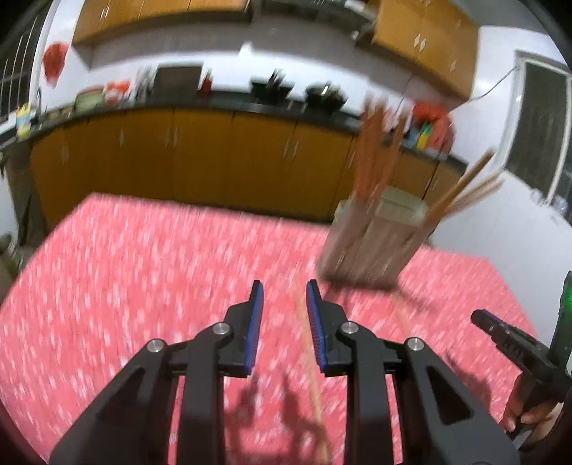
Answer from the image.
Operator: Tell me which of the red patterned tablecloth at (125, 286) and point (260, 398) is more distant from the lens. Write "n/a" for anything that's not in the picture.
Robot: The red patterned tablecloth at (125, 286).
